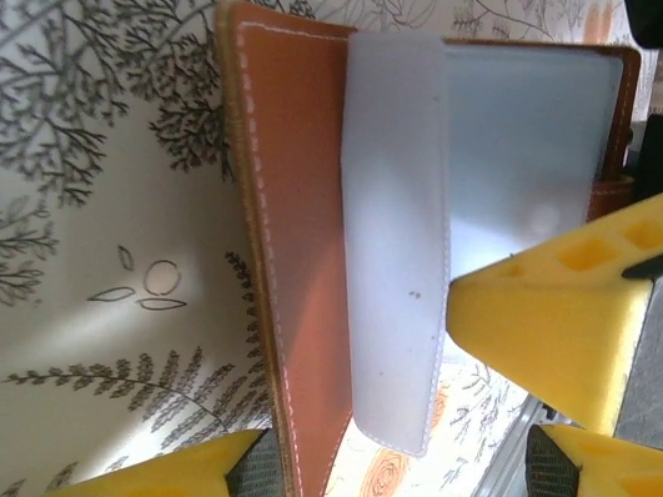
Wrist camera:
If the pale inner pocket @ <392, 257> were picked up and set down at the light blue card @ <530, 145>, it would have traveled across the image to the right.
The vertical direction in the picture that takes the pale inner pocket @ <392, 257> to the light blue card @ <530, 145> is up.
